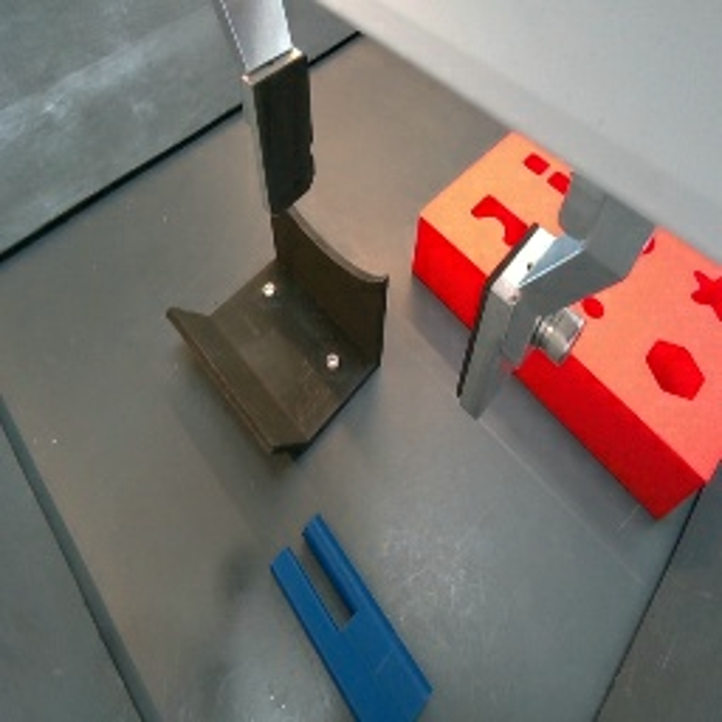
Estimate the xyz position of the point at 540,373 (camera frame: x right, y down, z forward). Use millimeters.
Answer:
(136, 7, 320)

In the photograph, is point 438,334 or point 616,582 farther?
point 438,334

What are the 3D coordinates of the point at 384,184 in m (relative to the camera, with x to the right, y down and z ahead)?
(0.032, -0.131, 0.436)

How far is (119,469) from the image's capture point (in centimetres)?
30.4

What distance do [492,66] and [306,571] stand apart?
0.25 m

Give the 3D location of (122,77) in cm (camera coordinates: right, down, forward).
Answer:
(-22.4, -20.7, 42.5)

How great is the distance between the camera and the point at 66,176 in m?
0.40

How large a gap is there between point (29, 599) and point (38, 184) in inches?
11.27

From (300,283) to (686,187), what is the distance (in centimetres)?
32.3

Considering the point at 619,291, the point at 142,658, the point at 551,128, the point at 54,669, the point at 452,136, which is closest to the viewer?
the point at 551,128

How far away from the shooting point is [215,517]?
0.29m

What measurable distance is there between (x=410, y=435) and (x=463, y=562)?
7.4 cm

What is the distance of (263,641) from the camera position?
0.26 metres

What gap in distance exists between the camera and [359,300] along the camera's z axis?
1.016 feet

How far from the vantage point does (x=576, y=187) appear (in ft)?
0.30

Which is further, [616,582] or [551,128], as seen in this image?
[616,582]

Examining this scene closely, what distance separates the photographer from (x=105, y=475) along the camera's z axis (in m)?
0.30

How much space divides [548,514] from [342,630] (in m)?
0.15

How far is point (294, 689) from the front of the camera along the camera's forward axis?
0.813 feet

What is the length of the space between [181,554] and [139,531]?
0.105 feet

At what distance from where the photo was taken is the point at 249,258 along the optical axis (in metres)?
0.39

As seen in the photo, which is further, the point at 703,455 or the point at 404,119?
the point at 404,119

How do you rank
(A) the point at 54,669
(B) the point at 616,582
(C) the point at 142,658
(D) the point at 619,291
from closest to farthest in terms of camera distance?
(A) the point at 54,669, (C) the point at 142,658, (B) the point at 616,582, (D) the point at 619,291
